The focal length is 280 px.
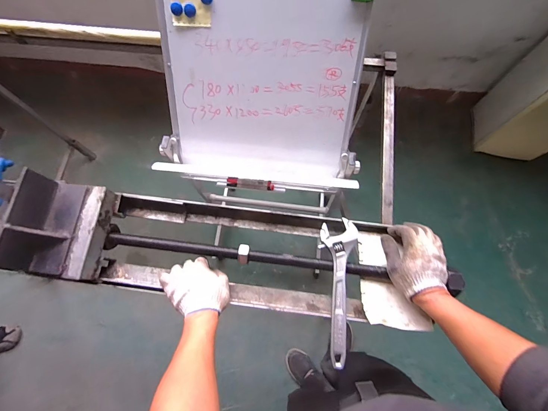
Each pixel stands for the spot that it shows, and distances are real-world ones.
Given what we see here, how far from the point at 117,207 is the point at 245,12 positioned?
0.54 metres

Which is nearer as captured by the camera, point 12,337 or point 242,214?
point 242,214

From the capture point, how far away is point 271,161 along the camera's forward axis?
2.705 ft

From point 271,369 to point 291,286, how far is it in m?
0.40

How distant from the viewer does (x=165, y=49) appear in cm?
70.7

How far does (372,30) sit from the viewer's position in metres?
1.33

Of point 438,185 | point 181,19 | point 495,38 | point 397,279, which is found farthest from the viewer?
point 438,185

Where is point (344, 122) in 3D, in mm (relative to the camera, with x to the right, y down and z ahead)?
(185, -216, 739)

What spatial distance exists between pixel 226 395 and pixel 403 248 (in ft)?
4.04

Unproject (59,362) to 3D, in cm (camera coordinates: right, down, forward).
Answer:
(-105.3, 77.3, 138.8)

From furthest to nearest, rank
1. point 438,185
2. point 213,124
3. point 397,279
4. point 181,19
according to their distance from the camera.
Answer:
point 438,185 > point 213,124 > point 181,19 > point 397,279

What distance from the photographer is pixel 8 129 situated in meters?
1.81

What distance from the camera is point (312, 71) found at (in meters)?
0.69

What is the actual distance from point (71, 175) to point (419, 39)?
1966 millimetres

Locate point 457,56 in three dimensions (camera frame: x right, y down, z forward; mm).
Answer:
(914, -744, 1405)

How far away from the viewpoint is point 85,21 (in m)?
1.51

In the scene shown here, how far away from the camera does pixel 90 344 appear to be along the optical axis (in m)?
1.40

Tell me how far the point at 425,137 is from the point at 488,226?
59.1cm

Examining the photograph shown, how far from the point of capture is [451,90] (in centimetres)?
156.9

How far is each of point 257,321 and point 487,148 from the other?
1.68m

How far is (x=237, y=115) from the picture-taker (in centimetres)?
77.5

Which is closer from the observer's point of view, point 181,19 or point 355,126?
point 181,19

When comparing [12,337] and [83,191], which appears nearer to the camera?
[83,191]
